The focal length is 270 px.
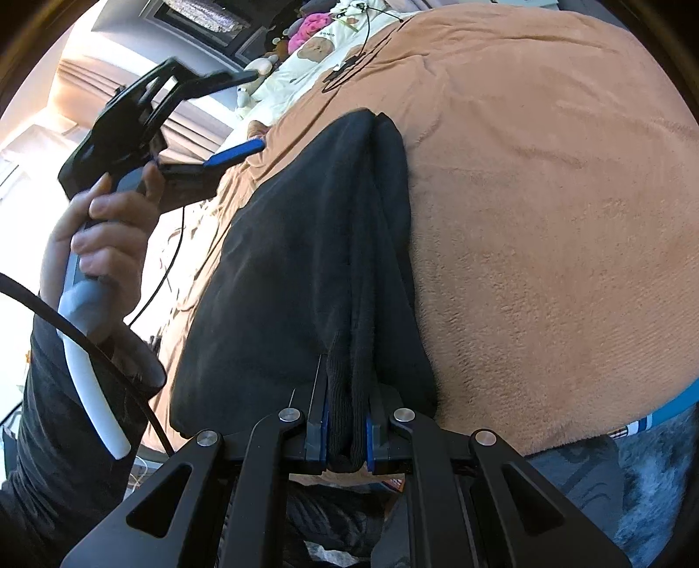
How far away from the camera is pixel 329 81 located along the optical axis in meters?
0.465

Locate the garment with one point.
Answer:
(297, 244)

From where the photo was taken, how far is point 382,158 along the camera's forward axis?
17.5 centimetres

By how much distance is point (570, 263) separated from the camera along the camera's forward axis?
0.284 feet

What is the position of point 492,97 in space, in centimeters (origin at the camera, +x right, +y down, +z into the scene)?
(11.5, -15.5, 14.9)

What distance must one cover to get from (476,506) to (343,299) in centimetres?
9.2

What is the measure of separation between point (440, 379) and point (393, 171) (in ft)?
0.436

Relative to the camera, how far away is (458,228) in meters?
0.134

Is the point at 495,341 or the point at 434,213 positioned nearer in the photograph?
the point at 495,341

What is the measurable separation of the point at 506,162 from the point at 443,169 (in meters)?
0.044

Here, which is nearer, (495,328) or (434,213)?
(495,328)

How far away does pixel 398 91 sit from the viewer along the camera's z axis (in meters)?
0.252

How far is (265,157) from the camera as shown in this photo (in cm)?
55.1

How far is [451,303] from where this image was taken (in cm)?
12.1

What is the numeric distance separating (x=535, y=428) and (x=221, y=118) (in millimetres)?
1655

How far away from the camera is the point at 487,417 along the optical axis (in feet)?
0.292

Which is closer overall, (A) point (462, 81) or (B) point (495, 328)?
(B) point (495, 328)

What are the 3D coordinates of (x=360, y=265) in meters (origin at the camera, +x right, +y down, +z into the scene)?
(0.007, -0.013, 0.121)
